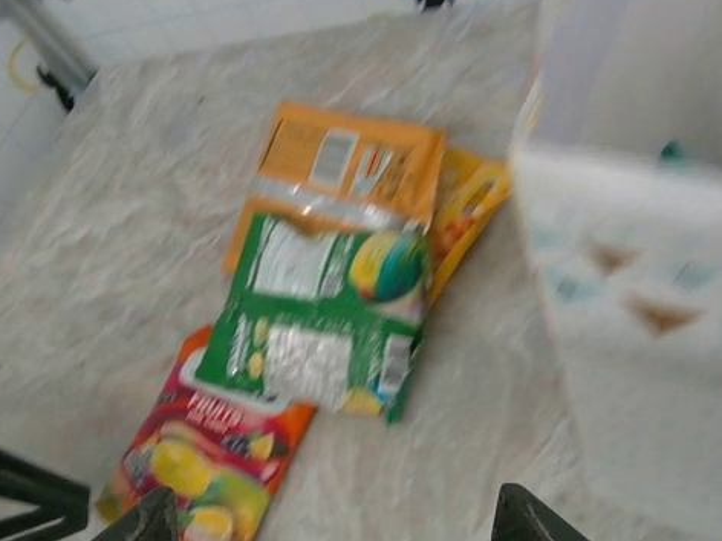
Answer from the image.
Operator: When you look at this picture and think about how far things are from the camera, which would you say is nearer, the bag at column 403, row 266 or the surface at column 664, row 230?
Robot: The surface at column 664, row 230
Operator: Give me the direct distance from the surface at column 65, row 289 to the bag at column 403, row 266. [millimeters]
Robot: About 407 mm
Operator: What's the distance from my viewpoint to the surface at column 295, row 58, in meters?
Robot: About 0.679 m
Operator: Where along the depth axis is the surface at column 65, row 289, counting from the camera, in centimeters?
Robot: About 61.3 cm
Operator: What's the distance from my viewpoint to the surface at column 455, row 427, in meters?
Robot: About 0.375 m
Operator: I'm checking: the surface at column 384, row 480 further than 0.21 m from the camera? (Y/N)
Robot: Y
